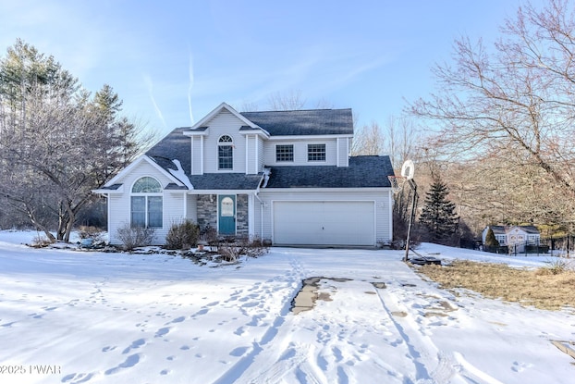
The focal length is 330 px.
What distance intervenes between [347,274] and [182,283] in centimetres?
395

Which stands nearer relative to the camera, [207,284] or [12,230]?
[207,284]

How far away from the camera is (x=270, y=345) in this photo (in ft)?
12.6

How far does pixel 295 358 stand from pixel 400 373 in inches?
41.8

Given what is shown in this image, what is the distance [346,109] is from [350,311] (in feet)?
48.8

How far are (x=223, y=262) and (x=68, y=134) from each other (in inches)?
422

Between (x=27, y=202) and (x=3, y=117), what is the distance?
17.0 feet

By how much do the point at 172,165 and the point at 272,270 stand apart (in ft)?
31.2

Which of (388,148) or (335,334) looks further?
(388,148)

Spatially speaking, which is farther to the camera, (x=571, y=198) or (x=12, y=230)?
(x=12, y=230)

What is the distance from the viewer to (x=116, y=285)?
6956 mm

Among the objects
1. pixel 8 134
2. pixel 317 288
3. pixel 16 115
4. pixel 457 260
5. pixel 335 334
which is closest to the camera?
pixel 335 334

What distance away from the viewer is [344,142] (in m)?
16.1

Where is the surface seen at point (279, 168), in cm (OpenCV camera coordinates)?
(-39, -115, 1634)

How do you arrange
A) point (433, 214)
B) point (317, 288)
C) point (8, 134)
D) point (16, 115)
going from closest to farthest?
point (317, 288) → point (8, 134) → point (16, 115) → point (433, 214)

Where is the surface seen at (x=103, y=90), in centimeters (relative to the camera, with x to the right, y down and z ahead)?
(-1587, -880, 2846)

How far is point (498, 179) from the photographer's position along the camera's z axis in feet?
28.4

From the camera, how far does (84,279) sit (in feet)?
24.3

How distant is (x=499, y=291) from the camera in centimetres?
681

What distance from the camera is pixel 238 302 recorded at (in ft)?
18.4

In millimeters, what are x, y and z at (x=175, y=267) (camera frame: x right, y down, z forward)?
(-3172, 2139, 9319)

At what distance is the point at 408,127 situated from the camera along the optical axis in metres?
28.8

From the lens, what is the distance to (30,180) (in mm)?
13857
